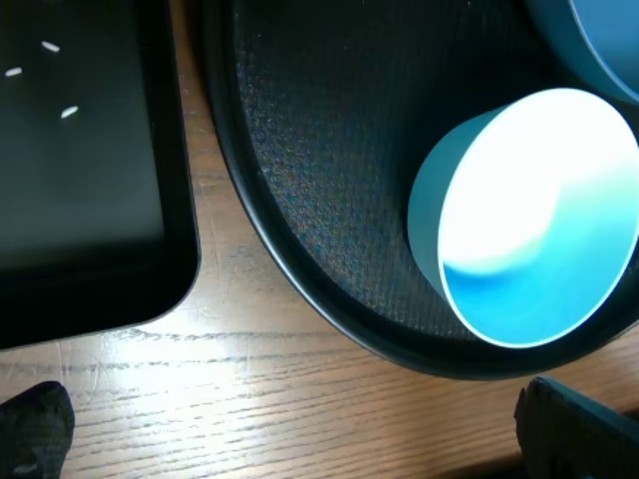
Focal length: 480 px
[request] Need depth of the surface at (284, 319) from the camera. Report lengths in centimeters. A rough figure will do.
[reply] about 24 cm
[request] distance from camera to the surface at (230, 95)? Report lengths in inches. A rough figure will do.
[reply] about 8 in
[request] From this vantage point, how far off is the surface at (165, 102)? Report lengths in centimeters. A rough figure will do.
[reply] about 18 cm
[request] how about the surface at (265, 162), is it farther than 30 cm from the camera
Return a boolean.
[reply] false
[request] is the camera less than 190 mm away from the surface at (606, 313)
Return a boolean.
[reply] false
